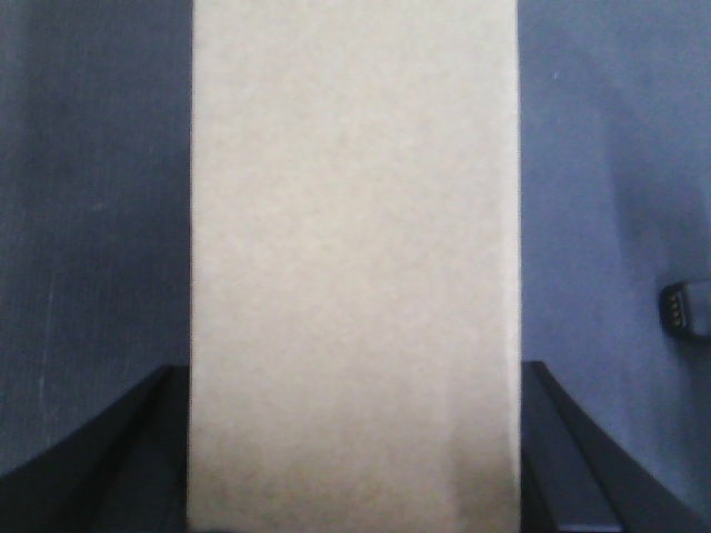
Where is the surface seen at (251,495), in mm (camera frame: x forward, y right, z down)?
(77, -13, 35)

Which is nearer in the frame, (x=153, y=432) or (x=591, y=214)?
(x=153, y=432)

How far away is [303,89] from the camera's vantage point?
8.3cm

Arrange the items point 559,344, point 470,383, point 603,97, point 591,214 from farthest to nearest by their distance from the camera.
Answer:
1. point 603,97
2. point 591,214
3. point 559,344
4. point 470,383

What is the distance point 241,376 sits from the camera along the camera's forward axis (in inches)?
3.14

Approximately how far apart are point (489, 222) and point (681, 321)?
16.72 inches

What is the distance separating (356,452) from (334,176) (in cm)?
4.0

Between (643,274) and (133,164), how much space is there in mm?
391

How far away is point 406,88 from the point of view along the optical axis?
8.2 centimetres

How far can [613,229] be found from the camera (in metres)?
0.444

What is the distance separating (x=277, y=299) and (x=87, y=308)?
8.98 inches

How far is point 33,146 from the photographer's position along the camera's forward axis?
28.2 centimetres

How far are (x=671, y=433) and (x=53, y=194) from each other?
1.488ft

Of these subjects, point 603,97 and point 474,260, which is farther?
point 603,97

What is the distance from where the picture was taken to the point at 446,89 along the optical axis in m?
0.081

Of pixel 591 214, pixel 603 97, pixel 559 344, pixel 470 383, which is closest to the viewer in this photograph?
pixel 470 383

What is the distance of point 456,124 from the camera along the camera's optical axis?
80 millimetres

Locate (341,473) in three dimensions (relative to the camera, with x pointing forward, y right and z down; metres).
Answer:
(0.077, 0.000, 0.032)

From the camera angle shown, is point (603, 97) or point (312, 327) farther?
point (603, 97)

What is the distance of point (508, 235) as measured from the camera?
79mm

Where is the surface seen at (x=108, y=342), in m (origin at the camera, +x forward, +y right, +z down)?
(0.275, -0.117, 0.050)

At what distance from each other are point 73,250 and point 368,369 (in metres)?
0.244

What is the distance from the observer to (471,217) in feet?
0.260
